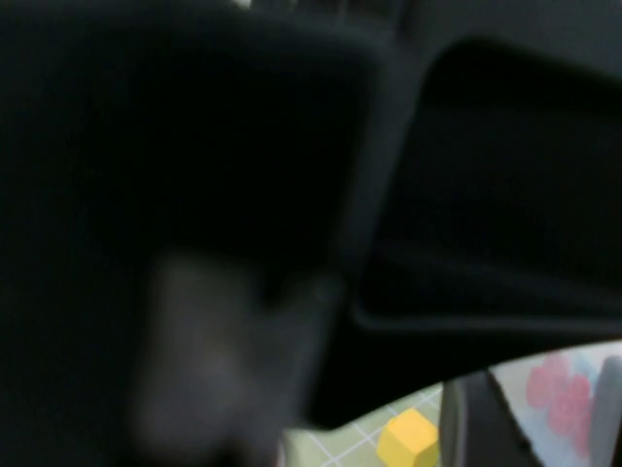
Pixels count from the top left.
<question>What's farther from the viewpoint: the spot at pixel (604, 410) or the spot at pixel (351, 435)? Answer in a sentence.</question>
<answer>That would be the spot at pixel (351, 435).</answer>
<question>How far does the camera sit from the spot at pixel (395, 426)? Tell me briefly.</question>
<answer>Maybe 42.9 cm.</answer>
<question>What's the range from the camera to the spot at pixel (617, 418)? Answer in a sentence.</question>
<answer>Its depth is about 10.6 cm.</answer>
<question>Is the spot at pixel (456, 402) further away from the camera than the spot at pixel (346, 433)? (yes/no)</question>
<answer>No</answer>
